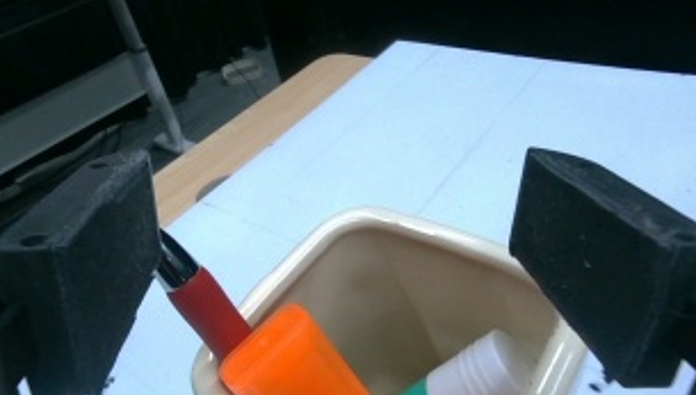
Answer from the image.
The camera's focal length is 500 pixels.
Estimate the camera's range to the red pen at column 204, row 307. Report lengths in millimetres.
110 mm, roughly.
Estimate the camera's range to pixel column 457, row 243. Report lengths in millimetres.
142 mm, roughly.
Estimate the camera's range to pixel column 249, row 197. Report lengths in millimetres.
354 mm, roughly.
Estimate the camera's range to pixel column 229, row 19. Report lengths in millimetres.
2191 mm, roughly.
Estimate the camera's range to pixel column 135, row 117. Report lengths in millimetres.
1901 mm, roughly.
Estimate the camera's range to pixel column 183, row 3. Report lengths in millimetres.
1991 mm, roughly.
